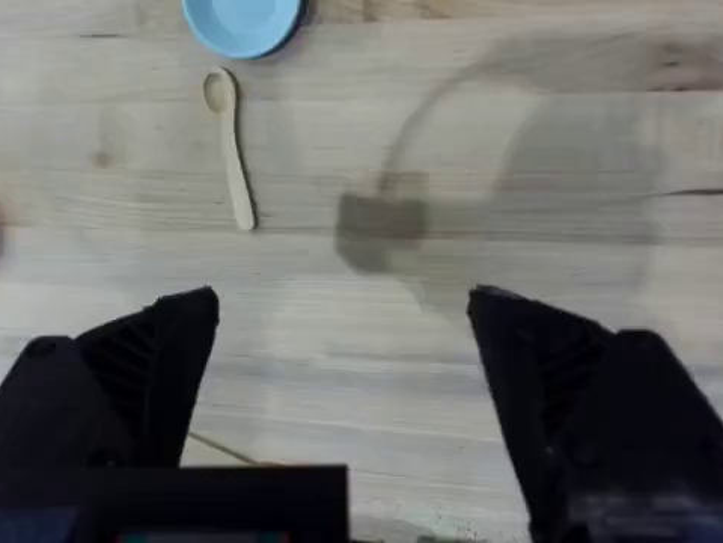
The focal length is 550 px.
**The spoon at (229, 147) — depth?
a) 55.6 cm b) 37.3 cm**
b

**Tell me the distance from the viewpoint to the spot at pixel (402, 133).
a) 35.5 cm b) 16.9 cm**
a

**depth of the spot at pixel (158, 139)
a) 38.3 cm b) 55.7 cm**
a

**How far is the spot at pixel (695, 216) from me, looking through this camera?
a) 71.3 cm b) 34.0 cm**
b

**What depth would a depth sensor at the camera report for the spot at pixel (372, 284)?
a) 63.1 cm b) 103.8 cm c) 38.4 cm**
c

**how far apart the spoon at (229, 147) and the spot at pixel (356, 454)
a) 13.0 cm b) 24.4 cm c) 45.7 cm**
b

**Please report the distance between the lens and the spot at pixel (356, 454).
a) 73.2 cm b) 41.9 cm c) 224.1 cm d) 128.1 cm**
b

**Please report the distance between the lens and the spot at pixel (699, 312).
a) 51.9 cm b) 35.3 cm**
b

